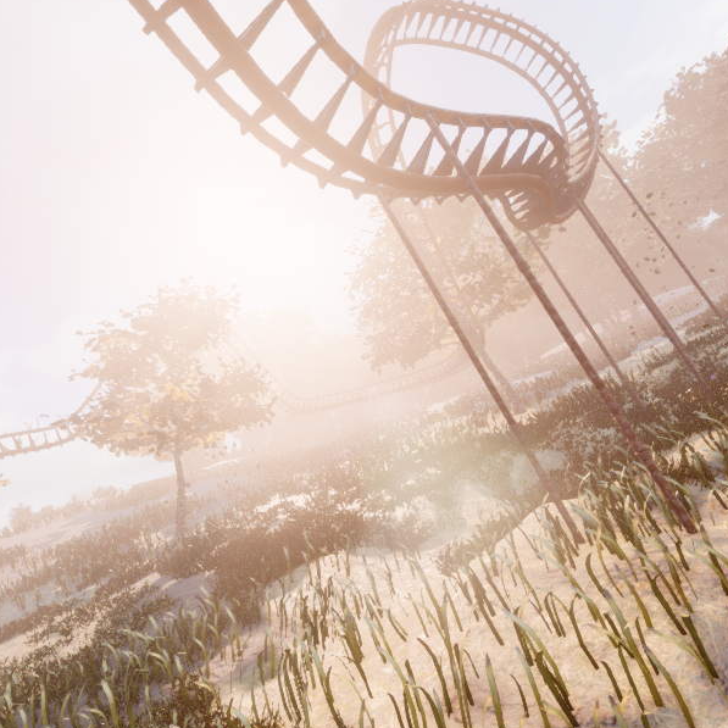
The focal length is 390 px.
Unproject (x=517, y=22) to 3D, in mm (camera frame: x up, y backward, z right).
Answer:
(19220, -22549, 8670)

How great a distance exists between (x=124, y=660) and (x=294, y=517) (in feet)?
31.9

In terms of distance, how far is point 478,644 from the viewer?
6.00 m

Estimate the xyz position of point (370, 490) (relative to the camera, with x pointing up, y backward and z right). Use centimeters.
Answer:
(-715, -2168, 34)

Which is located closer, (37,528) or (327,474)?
(327,474)

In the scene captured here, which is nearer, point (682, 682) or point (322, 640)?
point (682, 682)

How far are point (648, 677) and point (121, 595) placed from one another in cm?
2075

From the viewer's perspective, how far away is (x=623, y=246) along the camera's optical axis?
2442 inches

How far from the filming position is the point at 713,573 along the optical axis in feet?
17.1

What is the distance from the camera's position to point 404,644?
22.8 ft

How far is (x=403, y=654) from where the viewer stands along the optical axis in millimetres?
6632

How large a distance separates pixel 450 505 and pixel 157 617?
10.9 meters

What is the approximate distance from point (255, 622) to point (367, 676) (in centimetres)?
534

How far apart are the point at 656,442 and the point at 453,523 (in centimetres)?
692

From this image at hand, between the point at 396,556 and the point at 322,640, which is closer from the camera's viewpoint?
the point at 322,640

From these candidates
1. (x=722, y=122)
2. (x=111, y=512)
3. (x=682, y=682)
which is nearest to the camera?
(x=682, y=682)

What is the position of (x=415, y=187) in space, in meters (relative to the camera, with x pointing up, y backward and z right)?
(3.99, -8.96, 1.16)

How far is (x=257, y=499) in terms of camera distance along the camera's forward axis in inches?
1154

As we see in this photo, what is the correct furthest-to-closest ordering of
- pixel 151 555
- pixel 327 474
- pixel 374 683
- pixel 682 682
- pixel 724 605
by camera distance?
1. pixel 327 474
2. pixel 151 555
3. pixel 374 683
4. pixel 724 605
5. pixel 682 682

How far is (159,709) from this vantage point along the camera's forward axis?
747cm

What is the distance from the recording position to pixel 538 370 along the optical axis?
51972 mm

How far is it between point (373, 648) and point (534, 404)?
26.5 metres

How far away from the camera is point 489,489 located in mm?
15625
